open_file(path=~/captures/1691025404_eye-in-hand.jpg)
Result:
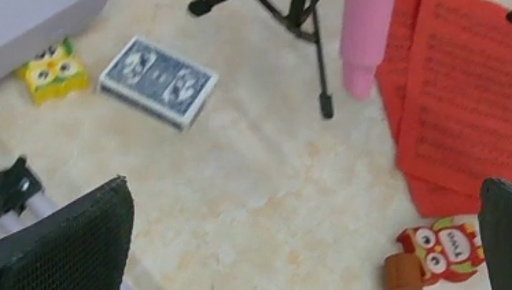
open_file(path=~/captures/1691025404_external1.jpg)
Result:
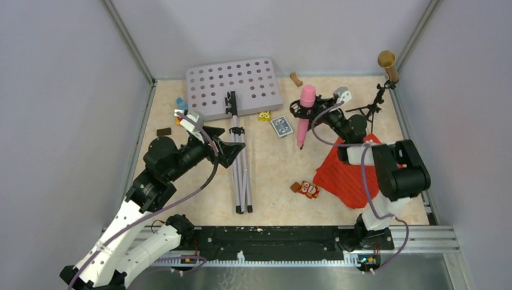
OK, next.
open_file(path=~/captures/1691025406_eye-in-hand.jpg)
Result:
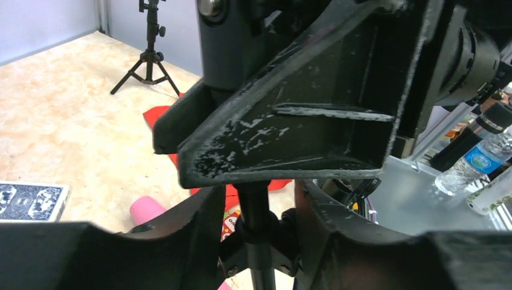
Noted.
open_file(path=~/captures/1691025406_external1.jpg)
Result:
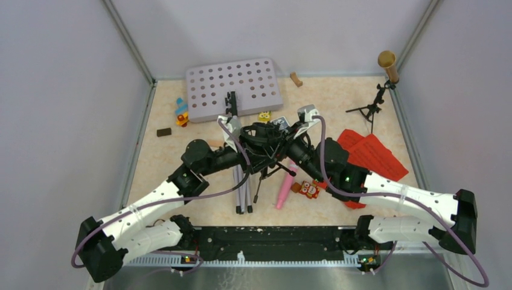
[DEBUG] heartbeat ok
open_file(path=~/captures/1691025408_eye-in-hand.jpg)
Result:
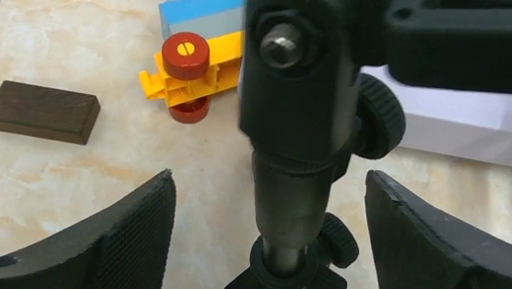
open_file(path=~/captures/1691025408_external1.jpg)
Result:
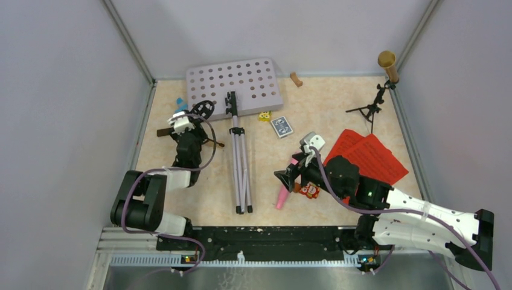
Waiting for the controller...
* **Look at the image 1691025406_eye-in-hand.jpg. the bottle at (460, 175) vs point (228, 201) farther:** The bottle at (460, 175)
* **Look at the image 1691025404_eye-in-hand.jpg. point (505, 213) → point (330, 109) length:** 434 mm
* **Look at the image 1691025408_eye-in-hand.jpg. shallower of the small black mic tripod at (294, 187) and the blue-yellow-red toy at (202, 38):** The small black mic tripod
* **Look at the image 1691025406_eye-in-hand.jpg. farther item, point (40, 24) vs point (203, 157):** Point (40, 24)
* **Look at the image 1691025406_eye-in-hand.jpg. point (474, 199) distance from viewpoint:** 718 mm
